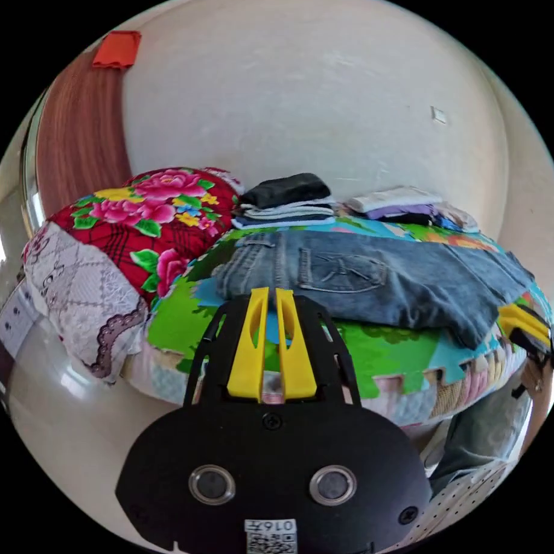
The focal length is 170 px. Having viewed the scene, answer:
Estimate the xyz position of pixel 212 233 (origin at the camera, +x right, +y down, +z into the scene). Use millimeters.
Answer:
(-234, -160, 583)

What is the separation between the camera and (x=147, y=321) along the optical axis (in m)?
0.323

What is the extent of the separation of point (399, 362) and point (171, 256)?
532mm

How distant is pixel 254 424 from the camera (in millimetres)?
42

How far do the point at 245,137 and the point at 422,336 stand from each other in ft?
4.357

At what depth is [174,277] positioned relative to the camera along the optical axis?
404 millimetres

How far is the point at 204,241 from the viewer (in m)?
0.535

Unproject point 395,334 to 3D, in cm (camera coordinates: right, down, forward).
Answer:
(21.3, 10.0, 25.1)

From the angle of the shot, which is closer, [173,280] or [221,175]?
[173,280]

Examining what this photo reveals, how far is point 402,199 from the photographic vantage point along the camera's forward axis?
705mm

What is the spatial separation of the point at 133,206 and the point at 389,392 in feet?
2.812

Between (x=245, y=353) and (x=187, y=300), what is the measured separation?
1.154 ft

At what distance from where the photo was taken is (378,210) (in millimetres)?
737

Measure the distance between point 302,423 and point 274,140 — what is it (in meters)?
1.283

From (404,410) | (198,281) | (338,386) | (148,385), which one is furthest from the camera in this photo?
(198,281)

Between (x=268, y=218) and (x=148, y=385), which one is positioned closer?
(x=148, y=385)

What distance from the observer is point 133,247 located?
0.317 metres

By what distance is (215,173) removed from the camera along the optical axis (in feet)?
2.855

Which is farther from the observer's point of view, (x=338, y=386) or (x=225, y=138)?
(x=225, y=138)

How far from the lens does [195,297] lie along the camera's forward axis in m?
0.373

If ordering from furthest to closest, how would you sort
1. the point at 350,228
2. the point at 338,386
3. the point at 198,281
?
the point at 350,228 > the point at 198,281 > the point at 338,386

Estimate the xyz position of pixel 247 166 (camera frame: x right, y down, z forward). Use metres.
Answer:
(-0.199, -0.759, 1.025)

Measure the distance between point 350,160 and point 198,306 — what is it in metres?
1.211
